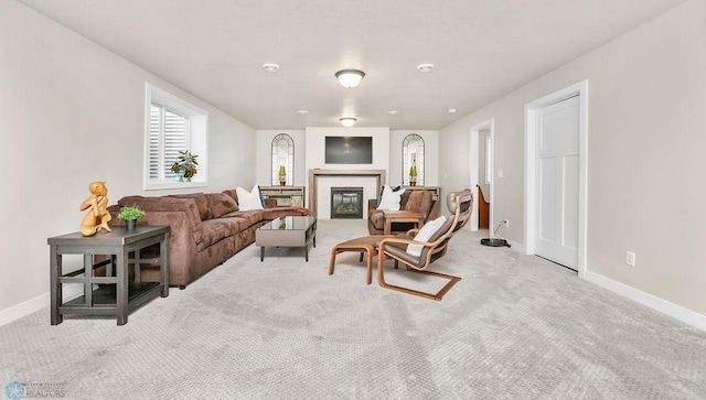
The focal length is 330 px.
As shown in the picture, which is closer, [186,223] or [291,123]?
[186,223]

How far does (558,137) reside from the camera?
13.1 feet

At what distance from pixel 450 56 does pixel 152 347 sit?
3658 millimetres

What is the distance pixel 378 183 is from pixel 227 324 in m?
6.54

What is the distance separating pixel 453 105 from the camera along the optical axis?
19.0 feet

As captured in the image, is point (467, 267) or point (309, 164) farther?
point (309, 164)

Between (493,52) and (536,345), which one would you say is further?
(493,52)

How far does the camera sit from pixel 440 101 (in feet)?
18.3

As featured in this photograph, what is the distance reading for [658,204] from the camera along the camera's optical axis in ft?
8.72

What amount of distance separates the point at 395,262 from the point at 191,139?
421 centimetres

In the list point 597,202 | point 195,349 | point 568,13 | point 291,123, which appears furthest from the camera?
point 291,123

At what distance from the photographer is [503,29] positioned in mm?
2869

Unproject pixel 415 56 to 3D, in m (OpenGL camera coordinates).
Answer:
(0.67, 1.55, -3.53)

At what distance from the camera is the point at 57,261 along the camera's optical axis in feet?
7.53

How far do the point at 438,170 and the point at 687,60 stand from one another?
6426 millimetres

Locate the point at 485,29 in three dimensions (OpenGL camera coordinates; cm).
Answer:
(117, 150, -287)

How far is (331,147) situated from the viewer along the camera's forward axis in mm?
8398

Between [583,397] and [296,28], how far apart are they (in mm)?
3194

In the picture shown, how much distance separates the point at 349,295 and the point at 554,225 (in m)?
2.90

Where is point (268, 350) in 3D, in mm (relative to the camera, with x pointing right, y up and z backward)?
(-493, -883, -1912)

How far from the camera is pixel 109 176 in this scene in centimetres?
344

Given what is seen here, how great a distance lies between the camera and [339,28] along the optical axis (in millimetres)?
2879

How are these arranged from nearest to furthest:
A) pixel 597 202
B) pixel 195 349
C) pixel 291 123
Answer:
pixel 195 349 → pixel 597 202 → pixel 291 123
